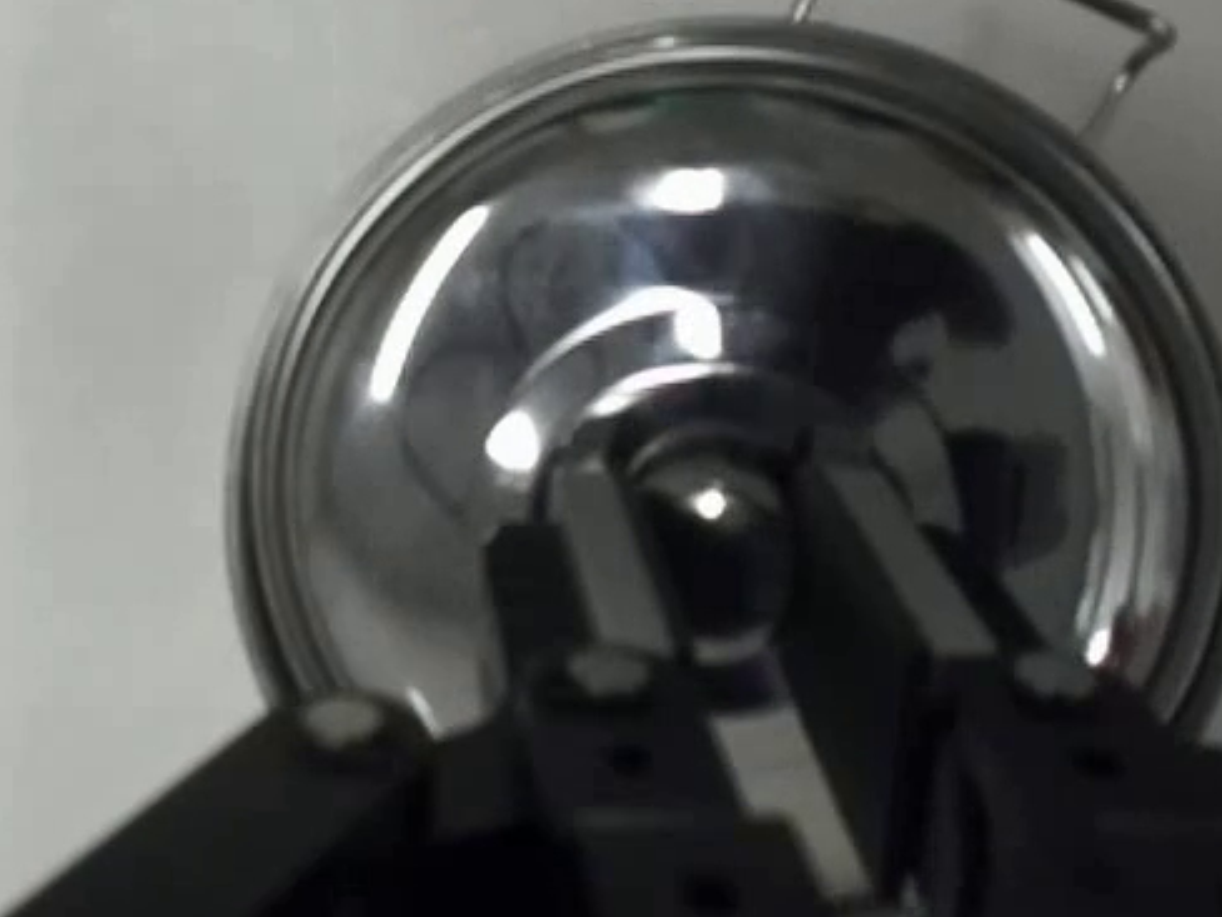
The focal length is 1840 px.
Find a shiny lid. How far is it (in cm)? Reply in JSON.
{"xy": [734, 226], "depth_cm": 18.1}
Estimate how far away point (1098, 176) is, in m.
0.179
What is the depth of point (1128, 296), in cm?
18.1
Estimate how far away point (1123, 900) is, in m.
0.100
